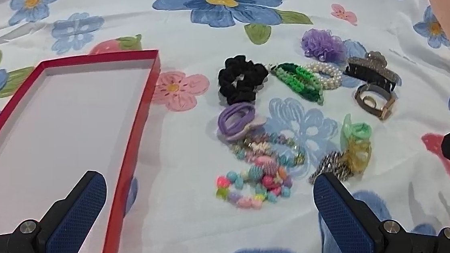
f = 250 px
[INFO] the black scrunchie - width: 1.9 inches
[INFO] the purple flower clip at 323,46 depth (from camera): 14.6 inches
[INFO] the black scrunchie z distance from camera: 11.4 inches
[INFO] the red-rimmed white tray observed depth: 11.0 inches
